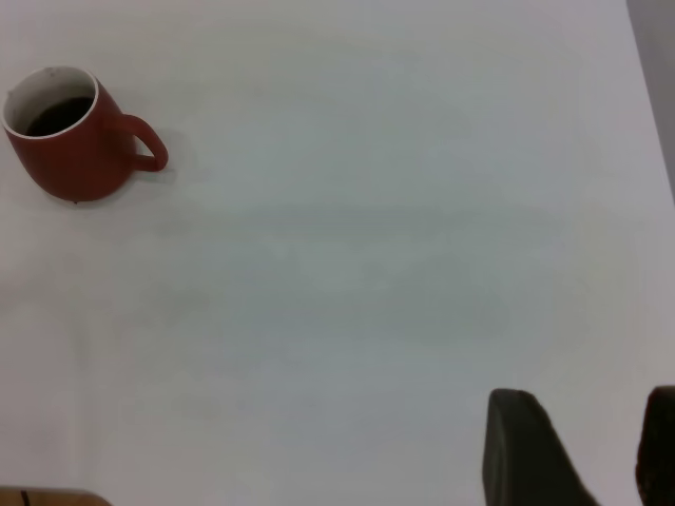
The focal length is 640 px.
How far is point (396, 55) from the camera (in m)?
0.65
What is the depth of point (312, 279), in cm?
52.7
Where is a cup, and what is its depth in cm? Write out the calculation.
Pixel: (69, 159)
Edges: (25, 169), (118, 107)
Apparent size = sqrt((118 - 25)^2 + (169 - 107)^2) = 112 px
Real size: about 9.1 cm
Depth = focal length * real size / apparent size = 640 * 9.1 / 112 = 52.0 cm
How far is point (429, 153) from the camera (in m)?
0.58
